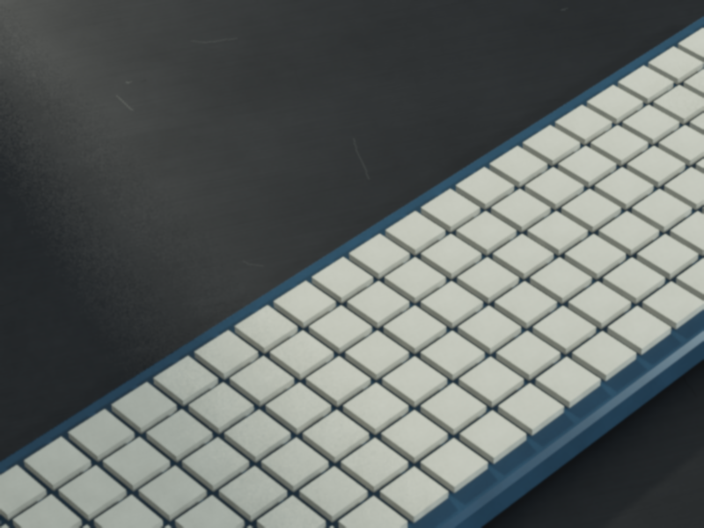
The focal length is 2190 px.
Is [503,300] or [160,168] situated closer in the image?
[503,300]

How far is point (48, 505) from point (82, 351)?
9.4cm

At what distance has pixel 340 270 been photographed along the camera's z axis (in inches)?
32.05

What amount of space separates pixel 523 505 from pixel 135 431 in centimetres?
13.6

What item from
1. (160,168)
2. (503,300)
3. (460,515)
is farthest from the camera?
(160,168)

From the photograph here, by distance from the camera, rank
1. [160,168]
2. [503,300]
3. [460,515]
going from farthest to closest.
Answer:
[160,168]
[503,300]
[460,515]

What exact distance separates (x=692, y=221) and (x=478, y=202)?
0.082 meters

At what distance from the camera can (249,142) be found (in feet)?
2.957

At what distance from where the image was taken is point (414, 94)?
923 mm

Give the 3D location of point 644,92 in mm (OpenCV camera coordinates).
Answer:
(119, -70, 893)

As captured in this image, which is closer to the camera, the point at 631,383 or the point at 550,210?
the point at 631,383

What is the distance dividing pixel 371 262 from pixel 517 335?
0.211 ft

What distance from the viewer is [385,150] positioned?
35.25 inches

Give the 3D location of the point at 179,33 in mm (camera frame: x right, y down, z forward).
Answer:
(-75, -101, 960)

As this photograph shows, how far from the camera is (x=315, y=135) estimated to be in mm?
903

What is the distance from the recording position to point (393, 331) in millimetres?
789

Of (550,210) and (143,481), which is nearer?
(143,481)

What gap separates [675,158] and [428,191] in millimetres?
98

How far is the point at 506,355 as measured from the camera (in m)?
0.778

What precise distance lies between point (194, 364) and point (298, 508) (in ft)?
0.260

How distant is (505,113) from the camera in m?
0.912

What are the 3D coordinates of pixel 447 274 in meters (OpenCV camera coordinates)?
(0.035, 0.004, 0.814)

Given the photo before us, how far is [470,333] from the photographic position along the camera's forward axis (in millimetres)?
787
